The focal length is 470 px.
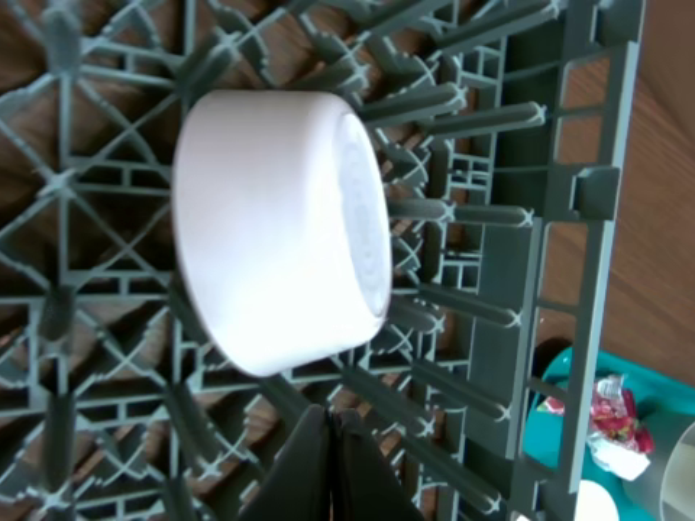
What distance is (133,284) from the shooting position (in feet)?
0.73

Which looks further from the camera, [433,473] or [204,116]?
[433,473]

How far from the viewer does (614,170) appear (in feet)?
0.84

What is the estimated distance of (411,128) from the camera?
30.5 cm

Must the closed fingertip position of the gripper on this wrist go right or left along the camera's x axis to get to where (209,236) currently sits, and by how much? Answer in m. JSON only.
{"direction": "left", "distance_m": 0.038}

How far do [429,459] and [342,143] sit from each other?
8.94 inches

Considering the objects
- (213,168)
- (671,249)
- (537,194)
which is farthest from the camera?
(671,249)

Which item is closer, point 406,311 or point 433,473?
point 406,311

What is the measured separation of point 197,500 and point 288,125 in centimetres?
22.0

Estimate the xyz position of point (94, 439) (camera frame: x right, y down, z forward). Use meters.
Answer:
(-0.123, 0.087, 0.223)

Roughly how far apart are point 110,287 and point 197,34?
0.13 metres

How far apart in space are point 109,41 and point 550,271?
0.36 meters

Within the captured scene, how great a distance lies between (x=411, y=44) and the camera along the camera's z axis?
29.3cm

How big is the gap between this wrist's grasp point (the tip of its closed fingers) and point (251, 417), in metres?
0.19

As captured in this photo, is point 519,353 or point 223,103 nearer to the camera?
point 223,103

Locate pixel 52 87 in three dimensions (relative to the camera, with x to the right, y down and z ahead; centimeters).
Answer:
(-12.8, -7.5, 19.9)

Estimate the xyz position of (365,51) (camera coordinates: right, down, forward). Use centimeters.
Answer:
(1.1, -12.4, 27.9)

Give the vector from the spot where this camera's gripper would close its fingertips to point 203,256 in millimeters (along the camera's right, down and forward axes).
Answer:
(-40, -35, 46)

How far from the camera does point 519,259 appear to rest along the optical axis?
1.002 ft

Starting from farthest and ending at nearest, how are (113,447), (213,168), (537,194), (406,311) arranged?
(537,194), (406,311), (113,447), (213,168)

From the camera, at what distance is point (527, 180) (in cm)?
30.7

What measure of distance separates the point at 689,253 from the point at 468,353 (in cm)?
32.6

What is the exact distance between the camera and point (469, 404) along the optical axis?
0.930ft

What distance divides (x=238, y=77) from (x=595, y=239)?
0.21 metres

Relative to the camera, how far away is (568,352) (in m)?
0.41

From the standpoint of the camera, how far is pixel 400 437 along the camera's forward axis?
0.32 m

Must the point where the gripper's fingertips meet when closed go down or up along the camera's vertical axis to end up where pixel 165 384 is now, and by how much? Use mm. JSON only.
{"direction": "down", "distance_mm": 29}
